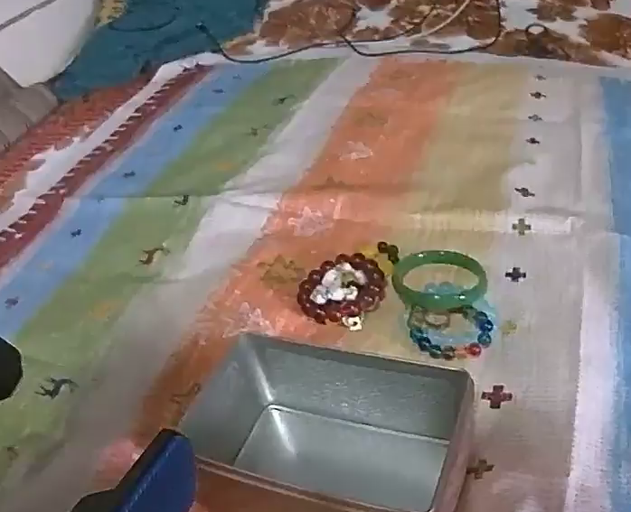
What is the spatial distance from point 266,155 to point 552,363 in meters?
0.405

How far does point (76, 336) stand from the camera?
0.444m

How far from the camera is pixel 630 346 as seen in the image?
13.31 inches

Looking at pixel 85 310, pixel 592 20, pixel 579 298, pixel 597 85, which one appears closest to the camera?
pixel 579 298

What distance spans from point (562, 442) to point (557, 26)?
0.763 meters

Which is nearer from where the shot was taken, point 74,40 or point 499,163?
point 499,163

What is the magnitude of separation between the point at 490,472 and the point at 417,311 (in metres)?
0.146

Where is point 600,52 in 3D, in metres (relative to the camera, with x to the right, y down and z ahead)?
(0.427, -0.326, 0.742)

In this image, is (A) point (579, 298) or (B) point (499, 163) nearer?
(A) point (579, 298)

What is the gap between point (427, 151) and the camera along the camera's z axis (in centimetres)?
58.0

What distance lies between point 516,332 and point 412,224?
0.152 metres

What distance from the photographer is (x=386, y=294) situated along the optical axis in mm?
432

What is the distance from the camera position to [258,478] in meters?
0.248

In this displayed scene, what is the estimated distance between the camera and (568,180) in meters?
0.498

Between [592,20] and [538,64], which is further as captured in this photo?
[592,20]

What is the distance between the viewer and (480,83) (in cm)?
69.5

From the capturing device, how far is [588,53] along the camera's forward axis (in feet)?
2.448

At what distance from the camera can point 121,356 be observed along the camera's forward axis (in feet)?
1.357

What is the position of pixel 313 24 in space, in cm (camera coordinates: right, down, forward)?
(-1.8, -42.6, 96.9)

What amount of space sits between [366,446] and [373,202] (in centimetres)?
26.2

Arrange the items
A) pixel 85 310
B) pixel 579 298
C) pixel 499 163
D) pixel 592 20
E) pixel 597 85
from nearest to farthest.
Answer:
1. pixel 579 298
2. pixel 85 310
3. pixel 499 163
4. pixel 597 85
5. pixel 592 20

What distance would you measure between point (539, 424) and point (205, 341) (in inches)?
9.58

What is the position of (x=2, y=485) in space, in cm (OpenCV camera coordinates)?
(-23.0, 15.3, 32.5)
